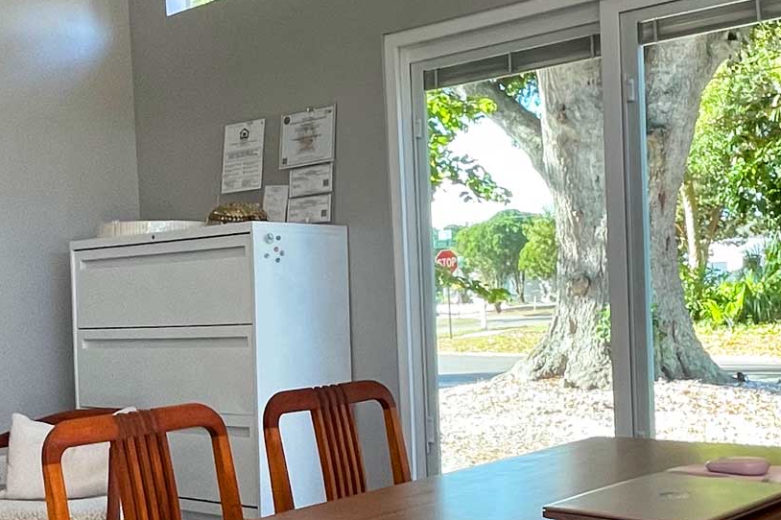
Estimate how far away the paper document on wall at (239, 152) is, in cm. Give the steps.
Edge pixels: (243, 121), (241, 193)
Physical size ≈ 29.0 cm
Size in the image = √((243 − 241)² + (193 − 121)²) = 72 px
Focal length ≈ 1100 px
Depth = focal length × physical size ÷ size in the image = 1100 × 29.0 ÷ 72 = 443.1 cm
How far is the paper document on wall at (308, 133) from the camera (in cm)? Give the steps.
Edge pixels: (308, 109), (308, 166)
Physical size ≈ 22.0 cm
Size in the image = 166 − 109 = 57 px
Depth = focal length × physical size ÷ size in the image = 1100 × 22.0 ÷ 57 = 424.6 cm
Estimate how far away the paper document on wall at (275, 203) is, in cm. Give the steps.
Edge pixels: (275, 184), (275, 221)
Physical size ≈ 14.6 cm
Size in the image = 221 − 184 = 37 px
Depth = focal length × physical size ÷ size in the image = 1100 × 14.6 ÷ 37 = 434.1 cm
